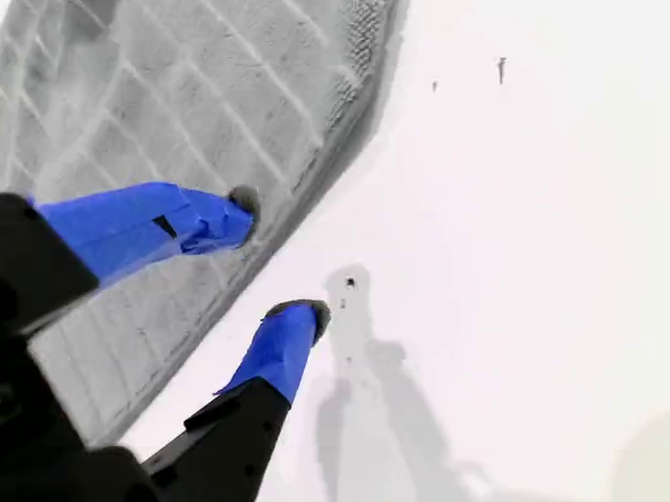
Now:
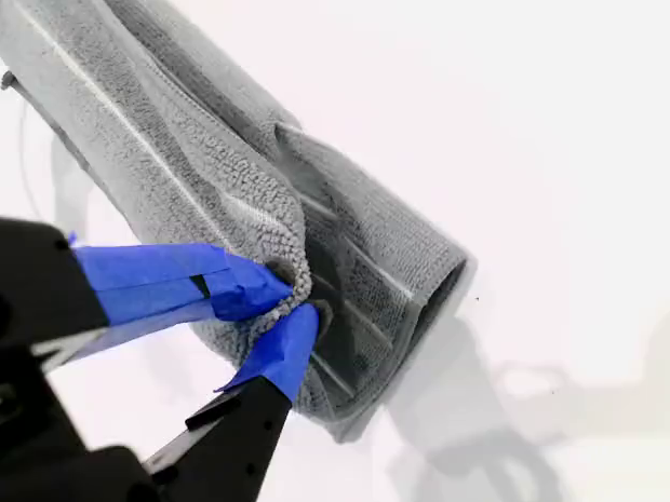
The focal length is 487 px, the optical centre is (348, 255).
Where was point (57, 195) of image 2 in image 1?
out of view
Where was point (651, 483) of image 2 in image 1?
out of view
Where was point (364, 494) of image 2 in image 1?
out of view
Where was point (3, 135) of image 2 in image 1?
out of view
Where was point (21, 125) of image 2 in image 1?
out of view
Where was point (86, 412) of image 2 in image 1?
out of view
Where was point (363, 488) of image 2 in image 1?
out of view
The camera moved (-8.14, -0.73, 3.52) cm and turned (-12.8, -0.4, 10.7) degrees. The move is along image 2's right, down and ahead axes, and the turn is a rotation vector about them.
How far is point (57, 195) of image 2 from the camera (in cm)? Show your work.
Match in image 1: out of view, so can't triangulate
Depth by eye ≈ 27.7 cm
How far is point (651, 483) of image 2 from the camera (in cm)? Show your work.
Match in image 1: out of view, so can't triangulate
Depth by eye ≈ 15.4 cm
